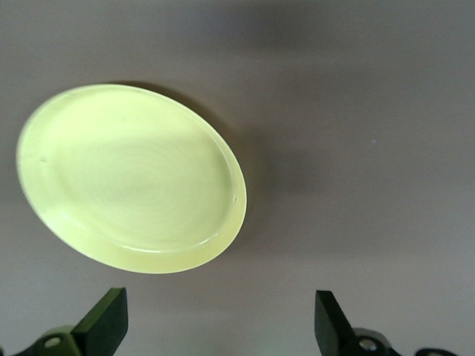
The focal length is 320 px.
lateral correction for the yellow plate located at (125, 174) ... Left by 9.1 cm.
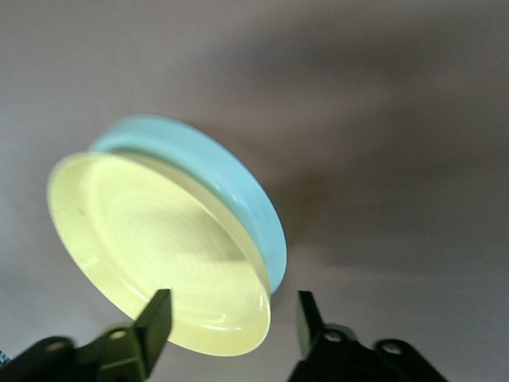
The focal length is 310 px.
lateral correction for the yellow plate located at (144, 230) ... Left by 7.7 cm.
